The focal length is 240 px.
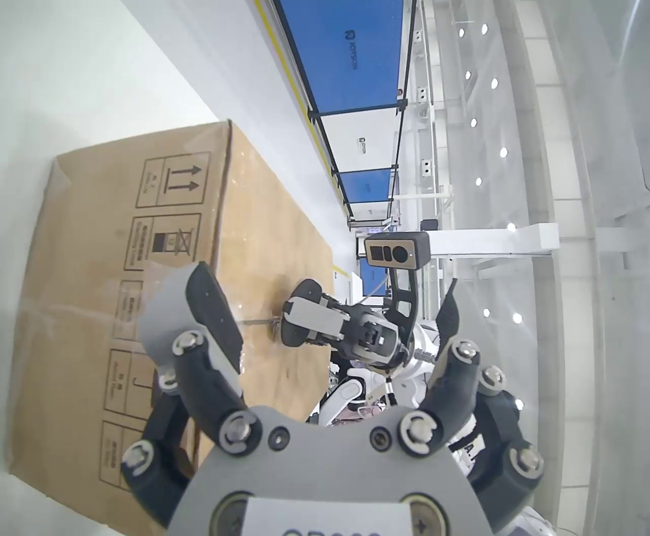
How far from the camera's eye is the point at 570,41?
583.5 cm

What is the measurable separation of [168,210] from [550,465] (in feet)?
30.90

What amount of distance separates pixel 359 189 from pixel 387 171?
0.77m

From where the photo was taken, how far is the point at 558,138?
633.6 cm

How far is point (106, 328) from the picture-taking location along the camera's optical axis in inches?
5.13

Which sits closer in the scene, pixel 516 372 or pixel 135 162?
pixel 135 162

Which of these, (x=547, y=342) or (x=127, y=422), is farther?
(x=547, y=342)

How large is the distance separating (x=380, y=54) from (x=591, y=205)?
770.7cm

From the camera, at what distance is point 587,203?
608.5cm

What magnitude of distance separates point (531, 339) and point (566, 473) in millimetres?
3385

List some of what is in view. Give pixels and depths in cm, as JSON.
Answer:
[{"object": "box", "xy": [127, 238], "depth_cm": 13.8}]

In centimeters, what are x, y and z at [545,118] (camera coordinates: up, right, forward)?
(428.6, 607.0, 641.5)

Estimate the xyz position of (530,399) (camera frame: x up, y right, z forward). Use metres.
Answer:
(-3.787, 5.642, 6.567)

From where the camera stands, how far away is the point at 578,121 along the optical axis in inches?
243.29

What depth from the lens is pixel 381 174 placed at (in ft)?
13.67

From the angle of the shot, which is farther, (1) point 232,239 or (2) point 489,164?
(2) point 489,164

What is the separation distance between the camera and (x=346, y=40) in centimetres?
197.3

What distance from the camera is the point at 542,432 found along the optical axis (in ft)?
19.83
